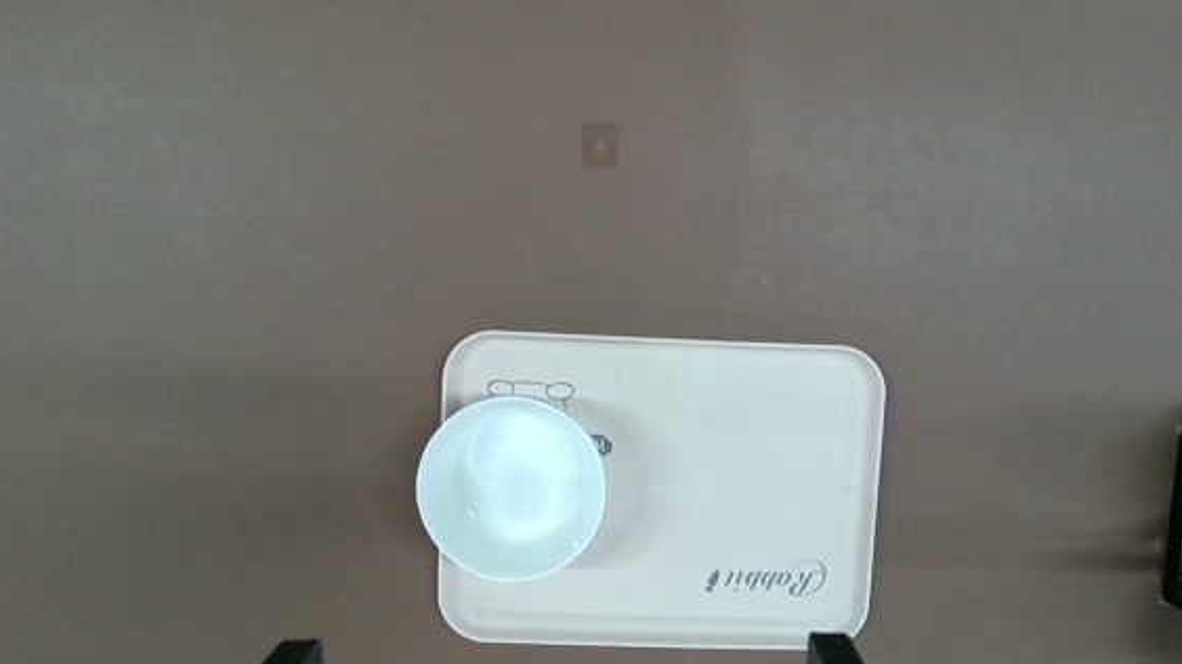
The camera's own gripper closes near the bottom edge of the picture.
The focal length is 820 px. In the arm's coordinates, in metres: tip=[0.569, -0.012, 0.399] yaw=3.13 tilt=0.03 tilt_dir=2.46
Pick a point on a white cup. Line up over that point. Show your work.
White cup: at (511, 486)
Going straight down, the gripper lands at: (593, 371)
Offset right in the image ≈ -0.057 m
Offset up in the image ≈ -0.075 m
Image right, in the arm's axes = (cos(yaw), sin(yaw)) = (cos(3.13), sin(3.13)) = (-1.000, 0.012)
Image up, in the arm's axes = (-sin(yaw), cos(yaw)) = (-0.012, -1.000)
Move = offset right × image right + offset up × image up = -0.057 × (-1.000, 0.012) + (-0.075) × (-0.012, -1.000) = (0.058, 0.074) m
New position = tip + move = (0.569, -0.012) + (0.058, 0.074) = (0.627, 0.062) m
Distance to move = √(0.058² + 0.074²) = 0.094 m
Lined up before the move (within 0.02 m)? 0.094 ≥ 0.02, so no
